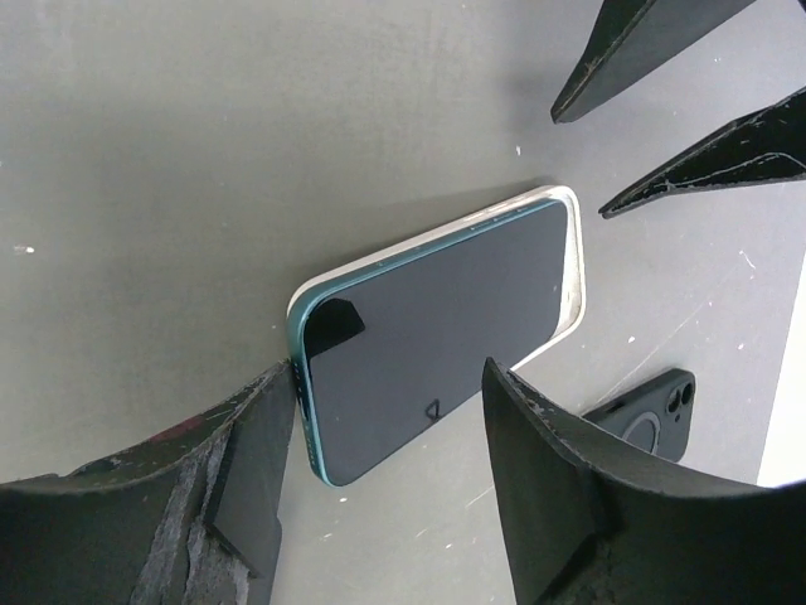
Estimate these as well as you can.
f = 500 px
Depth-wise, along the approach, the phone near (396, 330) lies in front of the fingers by 3.1 cm.
